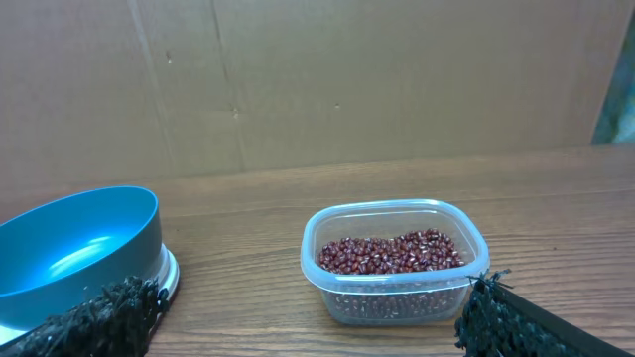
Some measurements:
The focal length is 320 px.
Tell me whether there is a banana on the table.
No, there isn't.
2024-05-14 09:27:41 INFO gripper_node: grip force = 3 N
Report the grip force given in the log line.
The logged grip force is 3 N.
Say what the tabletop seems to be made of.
The tabletop seems to be made of wood, or something with a wood-grain finish.
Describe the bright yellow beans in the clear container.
The small bean-like items in the clear container are dark red, not bright yellow.
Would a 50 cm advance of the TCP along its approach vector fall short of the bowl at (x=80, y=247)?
nope
